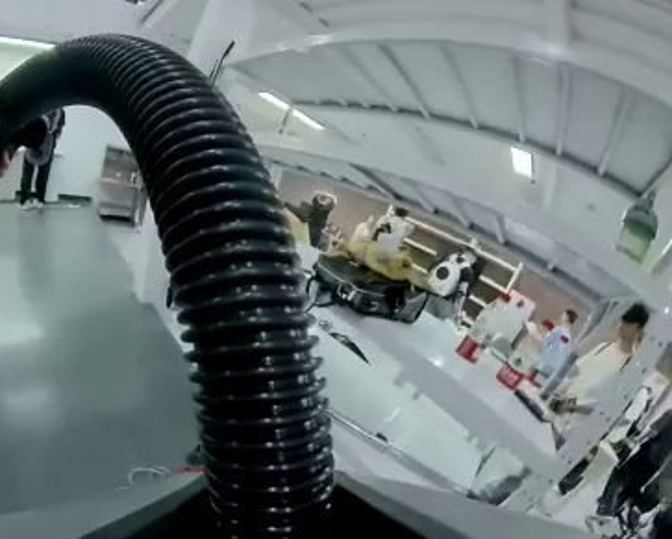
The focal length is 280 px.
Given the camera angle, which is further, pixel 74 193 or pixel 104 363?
pixel 74 193

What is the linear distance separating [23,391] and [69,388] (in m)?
0.20

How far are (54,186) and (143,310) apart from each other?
140.20 inches

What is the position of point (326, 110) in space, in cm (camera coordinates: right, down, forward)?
(-2.7, -98.0, 169.0)

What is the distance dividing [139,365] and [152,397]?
0.23 m

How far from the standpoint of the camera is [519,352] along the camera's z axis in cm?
63.9

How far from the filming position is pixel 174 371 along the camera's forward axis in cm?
115.8

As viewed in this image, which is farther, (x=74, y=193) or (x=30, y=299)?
(x=74, y=193)

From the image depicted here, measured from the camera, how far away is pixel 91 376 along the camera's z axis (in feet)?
2.83

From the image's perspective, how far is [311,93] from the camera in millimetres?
1568

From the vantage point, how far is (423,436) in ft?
3.13

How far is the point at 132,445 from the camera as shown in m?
0.69

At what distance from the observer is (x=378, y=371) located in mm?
1344

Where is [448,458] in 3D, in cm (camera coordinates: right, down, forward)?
(45.6, 67.1, 88.5)

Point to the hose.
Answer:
(247, 352)

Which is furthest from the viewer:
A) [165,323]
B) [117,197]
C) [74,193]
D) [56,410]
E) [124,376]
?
[117,197]

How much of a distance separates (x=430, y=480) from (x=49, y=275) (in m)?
2.56

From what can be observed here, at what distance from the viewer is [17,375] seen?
63.9 cm
